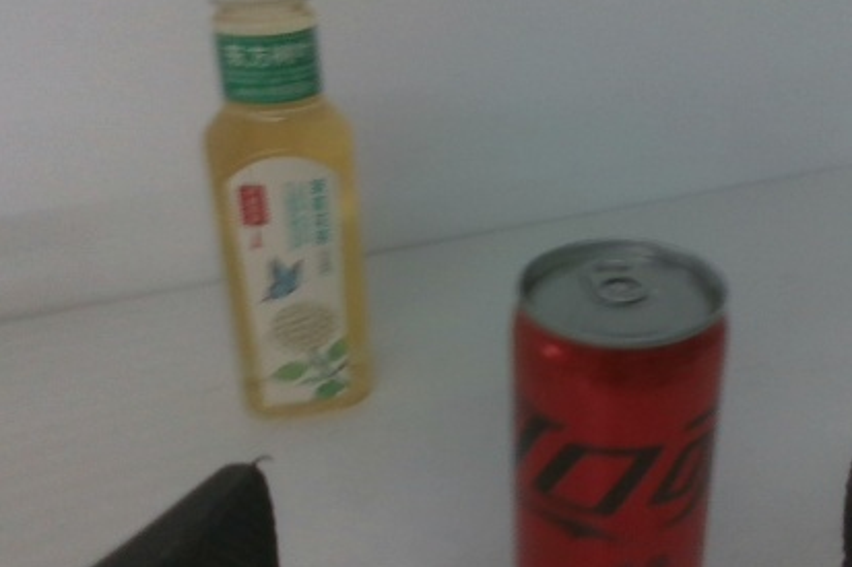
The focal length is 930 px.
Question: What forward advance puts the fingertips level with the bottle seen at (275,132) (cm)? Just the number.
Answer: 28.2

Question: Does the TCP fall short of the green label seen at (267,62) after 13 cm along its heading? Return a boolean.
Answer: true

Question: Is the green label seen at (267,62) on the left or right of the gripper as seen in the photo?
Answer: left

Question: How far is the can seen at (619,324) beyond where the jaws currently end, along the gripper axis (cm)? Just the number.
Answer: 11.7

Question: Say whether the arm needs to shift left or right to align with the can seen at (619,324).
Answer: right

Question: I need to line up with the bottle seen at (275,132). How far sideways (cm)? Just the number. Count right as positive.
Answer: -10.7

